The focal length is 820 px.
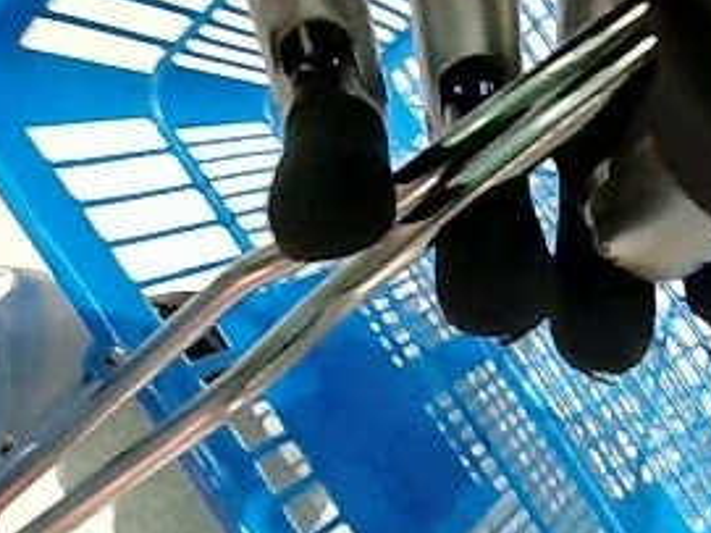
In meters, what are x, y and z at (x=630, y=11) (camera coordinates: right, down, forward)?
(0.037, -0.034, 0.107)

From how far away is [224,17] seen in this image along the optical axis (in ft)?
1.139

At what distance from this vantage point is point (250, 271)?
0.142 metres

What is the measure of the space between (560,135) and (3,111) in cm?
23.5

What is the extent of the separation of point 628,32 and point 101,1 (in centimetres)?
28.9

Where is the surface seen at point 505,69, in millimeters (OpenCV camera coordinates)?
(24, -31, 129)

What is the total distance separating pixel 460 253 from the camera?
0.118 m

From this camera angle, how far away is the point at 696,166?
7.8 cm

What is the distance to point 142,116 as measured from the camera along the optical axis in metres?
0.362

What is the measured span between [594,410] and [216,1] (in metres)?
0.288

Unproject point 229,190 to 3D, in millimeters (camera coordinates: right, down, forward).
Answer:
(-55, -34, 383)

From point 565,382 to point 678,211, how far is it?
380 millimetres

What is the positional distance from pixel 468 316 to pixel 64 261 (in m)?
0.189

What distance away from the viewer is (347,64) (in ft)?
0.389

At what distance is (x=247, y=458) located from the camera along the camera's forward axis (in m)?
0.271

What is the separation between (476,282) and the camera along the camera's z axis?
0.117 meters

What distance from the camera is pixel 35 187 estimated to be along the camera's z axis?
0.939ft

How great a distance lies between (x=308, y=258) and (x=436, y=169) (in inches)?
0.87
